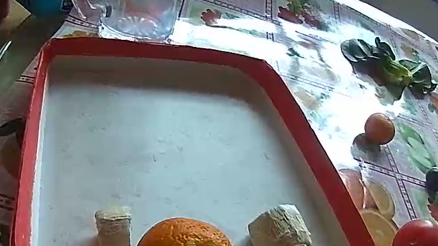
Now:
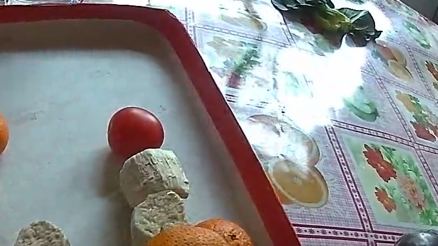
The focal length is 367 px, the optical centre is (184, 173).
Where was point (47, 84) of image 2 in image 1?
[160, 125]
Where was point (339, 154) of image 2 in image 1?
[409, 207]
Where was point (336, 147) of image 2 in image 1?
[406, 200]
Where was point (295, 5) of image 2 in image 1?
[363, 57]
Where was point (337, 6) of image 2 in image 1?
[398, 58]
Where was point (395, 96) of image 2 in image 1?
out of view
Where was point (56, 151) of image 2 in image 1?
[180, 196]
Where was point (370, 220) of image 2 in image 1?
out of view
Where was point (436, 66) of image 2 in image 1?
out of view
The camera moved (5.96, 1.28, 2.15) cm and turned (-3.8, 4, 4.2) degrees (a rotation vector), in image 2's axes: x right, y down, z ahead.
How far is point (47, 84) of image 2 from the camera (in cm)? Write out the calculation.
In image 1: (160, 125)
Lens distortion: too large to triangulate
Depth ≈ 25.0 cm
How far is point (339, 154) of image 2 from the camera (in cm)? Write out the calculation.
In image 1: (409, 207)
Lens distortion: too large to triangulate
Depth ≈ 28.8 cm
